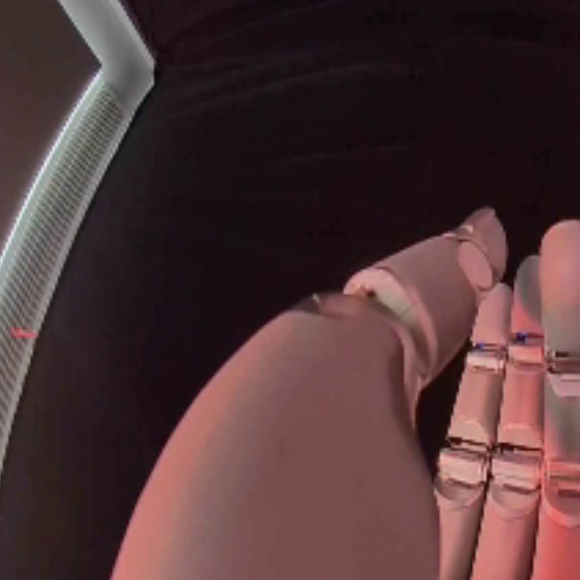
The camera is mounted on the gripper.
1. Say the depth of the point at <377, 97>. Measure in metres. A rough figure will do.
0.94 metres.
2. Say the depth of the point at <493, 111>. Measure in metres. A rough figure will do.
0.76 metres.
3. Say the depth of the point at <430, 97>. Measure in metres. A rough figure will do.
0.86 metres.
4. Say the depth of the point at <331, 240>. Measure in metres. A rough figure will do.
0.80 metres.
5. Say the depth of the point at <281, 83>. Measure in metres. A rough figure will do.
1.16 metres.
